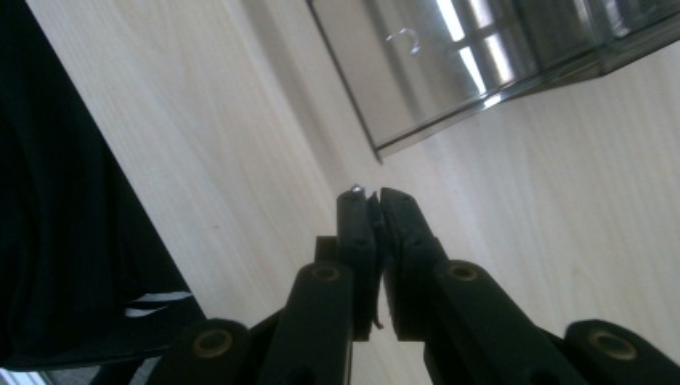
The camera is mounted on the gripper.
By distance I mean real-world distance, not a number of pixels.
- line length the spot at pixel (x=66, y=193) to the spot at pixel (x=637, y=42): 396 millimeters
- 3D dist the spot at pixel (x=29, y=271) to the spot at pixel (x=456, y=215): 371 millimeters
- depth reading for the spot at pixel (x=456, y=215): 243 millimeters
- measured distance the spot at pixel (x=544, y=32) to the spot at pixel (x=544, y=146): 74 millimeters
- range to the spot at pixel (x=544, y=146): 238 millimeters
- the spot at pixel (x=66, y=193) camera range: 306 millimeters
